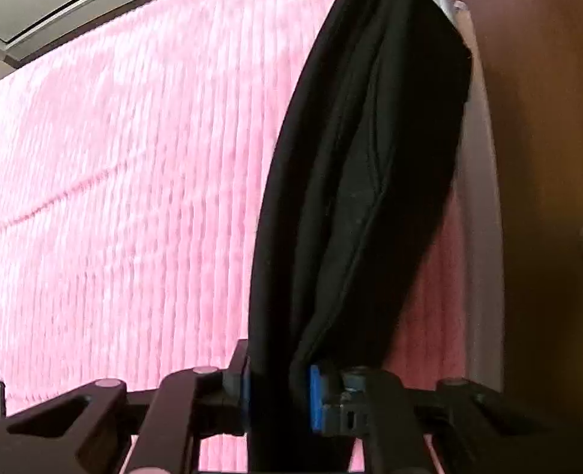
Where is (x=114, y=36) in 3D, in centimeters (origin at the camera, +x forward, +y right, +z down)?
(68.1, -30.8, -35.4)

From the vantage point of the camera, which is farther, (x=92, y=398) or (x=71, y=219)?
(x=71, y=219)

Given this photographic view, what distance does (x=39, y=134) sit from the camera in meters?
0.695

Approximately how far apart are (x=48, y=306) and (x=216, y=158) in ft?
1.107

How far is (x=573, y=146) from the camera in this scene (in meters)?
0.916

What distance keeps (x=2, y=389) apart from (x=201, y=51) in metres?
0.608

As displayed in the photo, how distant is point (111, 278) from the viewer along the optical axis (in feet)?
1.775

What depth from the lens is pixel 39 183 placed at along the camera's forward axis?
65.8 cm

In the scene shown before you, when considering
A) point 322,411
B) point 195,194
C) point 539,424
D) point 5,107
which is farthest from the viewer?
point 5,107

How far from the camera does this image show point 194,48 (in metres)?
0.588

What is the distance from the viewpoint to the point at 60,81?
2.327 ft

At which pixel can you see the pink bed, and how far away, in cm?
[78, 197], 60.9 cm

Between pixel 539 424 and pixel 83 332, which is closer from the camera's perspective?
pixel 539 424

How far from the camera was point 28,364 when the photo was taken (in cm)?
58.0

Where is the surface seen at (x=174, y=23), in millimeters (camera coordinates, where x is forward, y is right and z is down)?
(624, -182, -336)

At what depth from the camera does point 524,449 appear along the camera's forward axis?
62mm

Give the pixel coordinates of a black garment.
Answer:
(367, 173)

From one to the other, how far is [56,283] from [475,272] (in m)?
0.556

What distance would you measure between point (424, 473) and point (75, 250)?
0.621m
